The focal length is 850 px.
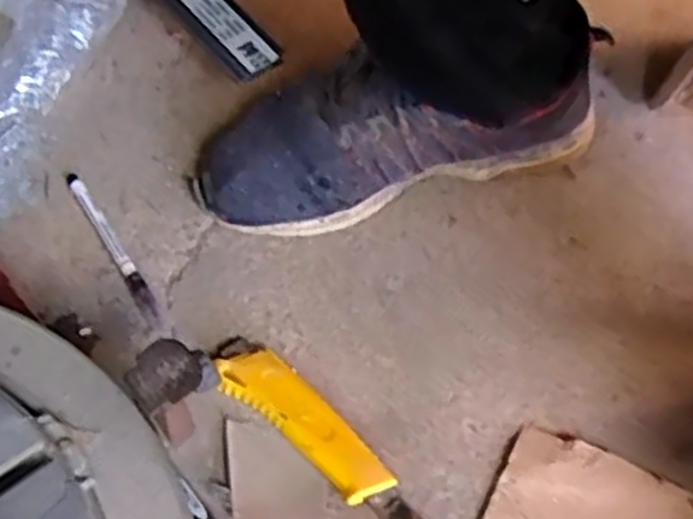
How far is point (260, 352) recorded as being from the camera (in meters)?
0.535

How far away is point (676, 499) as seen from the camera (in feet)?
1.738

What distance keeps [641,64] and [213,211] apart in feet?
1.209

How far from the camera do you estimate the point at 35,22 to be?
0.615m

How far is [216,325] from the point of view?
55.7cm

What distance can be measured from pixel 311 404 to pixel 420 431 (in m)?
0.073

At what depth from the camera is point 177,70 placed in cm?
67.8

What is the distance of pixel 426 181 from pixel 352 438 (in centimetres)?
21.6

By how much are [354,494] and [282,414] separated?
6.3 cm

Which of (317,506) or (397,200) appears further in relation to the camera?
(397,200)

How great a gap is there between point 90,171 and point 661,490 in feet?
1.401

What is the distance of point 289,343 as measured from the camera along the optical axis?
559 millimetres

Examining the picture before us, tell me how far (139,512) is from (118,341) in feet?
0.564

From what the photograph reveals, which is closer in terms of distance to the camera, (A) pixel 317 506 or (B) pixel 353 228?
(A) pixel 317 506

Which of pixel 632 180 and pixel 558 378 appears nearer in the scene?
pixel 558 378

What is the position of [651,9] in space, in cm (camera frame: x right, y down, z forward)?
(24.7, -20.6, 77.5)

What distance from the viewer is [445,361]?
57.3 cm

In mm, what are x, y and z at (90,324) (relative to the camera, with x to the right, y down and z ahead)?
(-169, 43, 546)

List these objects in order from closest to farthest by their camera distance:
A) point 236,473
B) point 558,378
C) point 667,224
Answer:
point 236,473 → point 558,378 → point 667,224

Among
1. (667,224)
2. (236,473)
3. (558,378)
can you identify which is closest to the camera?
(236,473)

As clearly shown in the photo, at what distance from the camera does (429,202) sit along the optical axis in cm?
63.7

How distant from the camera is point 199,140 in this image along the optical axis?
63.8cm

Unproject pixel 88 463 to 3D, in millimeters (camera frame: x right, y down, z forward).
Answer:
(-126, 100, 401)
